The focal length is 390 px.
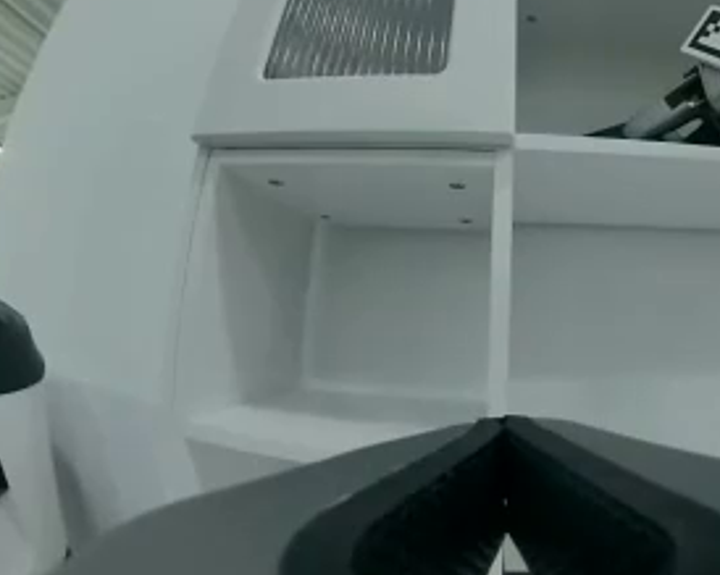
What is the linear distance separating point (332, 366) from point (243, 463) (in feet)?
0.650

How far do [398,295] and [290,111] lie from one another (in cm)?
27.8

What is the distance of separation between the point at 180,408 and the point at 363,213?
0.935ft

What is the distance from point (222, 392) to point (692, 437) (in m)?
0.560

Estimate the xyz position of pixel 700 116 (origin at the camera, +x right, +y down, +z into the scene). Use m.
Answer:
(0.322, -0.161, 0.264)

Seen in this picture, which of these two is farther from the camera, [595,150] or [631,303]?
[631,303]

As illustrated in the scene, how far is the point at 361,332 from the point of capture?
540 mm

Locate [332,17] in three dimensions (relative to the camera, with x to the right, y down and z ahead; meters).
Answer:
(-0.042, -0.258, 0.343)

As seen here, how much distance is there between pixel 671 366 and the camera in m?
0.414

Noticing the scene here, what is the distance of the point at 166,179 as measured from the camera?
68.5 cm

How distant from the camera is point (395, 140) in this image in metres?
0.307

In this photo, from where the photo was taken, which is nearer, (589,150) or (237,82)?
(589,150)

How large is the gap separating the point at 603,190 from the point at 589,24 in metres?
0.327

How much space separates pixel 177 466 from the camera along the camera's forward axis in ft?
1.174

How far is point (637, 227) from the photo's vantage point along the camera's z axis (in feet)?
1.449

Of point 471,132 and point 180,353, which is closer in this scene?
point 471,132

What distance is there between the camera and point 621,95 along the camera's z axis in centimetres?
46.1

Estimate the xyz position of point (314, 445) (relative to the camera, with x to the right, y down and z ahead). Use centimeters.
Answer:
(-4.0, 12.6, 32.8)

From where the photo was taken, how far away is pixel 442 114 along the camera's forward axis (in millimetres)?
289

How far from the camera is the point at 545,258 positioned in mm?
479

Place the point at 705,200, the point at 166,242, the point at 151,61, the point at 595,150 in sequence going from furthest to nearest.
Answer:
the point at 151,61 > the point at 166,242 > the point at 705,200 > the point at 595,150

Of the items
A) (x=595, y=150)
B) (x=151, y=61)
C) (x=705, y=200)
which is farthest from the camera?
(x=151, y=61)

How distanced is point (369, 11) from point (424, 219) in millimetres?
245
